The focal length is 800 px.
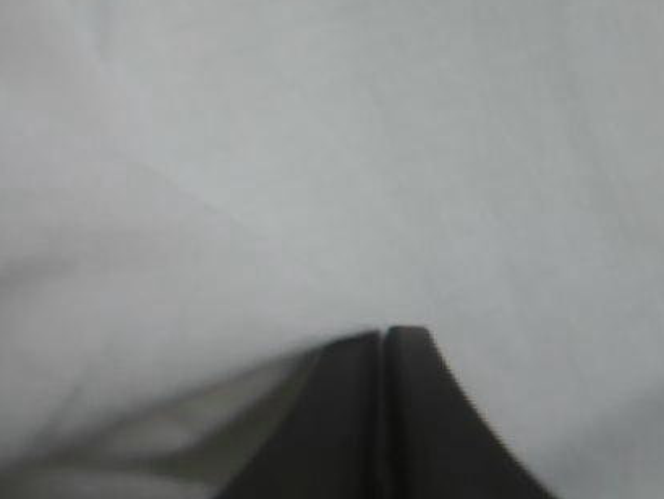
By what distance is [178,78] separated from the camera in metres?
0.126

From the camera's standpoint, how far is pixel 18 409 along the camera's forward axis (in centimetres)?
12.1

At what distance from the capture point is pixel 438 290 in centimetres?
14.0

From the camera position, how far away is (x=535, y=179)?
143 mm

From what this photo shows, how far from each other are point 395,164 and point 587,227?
0.127 ft

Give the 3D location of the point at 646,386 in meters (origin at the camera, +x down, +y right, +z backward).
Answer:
(0.026, 0.059, -0.151)

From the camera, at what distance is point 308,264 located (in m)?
0.133

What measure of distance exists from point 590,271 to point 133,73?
87 mm

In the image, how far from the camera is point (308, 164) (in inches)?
5.23

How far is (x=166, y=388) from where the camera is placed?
12.6 cm

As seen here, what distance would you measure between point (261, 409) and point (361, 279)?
0.086 ft

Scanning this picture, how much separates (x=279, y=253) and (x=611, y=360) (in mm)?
66

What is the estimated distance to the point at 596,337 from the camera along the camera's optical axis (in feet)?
0.485

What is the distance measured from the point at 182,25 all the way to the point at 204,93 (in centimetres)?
1.1

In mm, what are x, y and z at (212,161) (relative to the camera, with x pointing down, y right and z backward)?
(-14, -19, -129)

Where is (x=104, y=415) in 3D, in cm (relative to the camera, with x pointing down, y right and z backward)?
(2.4, -3.3, -12.4)

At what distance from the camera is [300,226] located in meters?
0.133

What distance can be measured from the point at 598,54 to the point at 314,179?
59 millimetres
